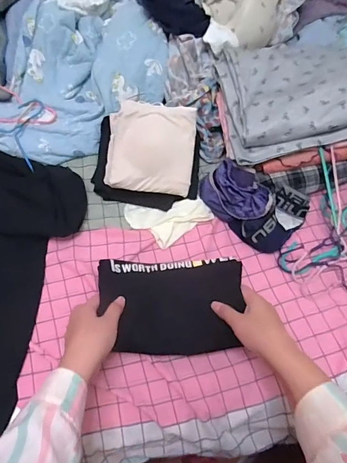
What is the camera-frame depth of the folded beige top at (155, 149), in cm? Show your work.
Edge pixels: (155, 104), (145, 192)
Physical size parallel to the image plane ≈ 16.7 cm
Size in the image = √((155 - 145)² + (192 - 104)²) = 89 px
Focal length ≈ 360 px
Distance from the camera = focal length × physical size / size in the image = 360 × 16.7 / 89 = 67.6 cm
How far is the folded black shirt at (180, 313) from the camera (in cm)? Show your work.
Edge pixels: (97, 308), (245, 307)
Physical size parallel to the image plane ≈ 24.2 cm
Size in the image = √((245 - 97)² + (308 - 307)²) = 148 px
Distance from the camera = focal length × physical size / size in the image = 360 × 24.2 / 148 = 58.9 cm
